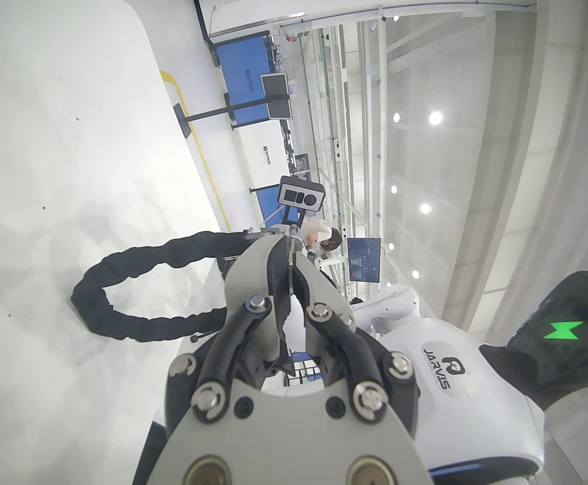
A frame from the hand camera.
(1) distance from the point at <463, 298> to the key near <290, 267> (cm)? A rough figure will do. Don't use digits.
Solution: Five hundred sixteen centimetres.
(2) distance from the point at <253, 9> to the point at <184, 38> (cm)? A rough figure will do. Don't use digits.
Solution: One hundred twenty-five centimetres.
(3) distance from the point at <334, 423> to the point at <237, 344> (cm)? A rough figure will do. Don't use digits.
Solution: Four centimetres.
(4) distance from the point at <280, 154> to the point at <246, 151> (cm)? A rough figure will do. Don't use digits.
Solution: Sixty-four centimetres.
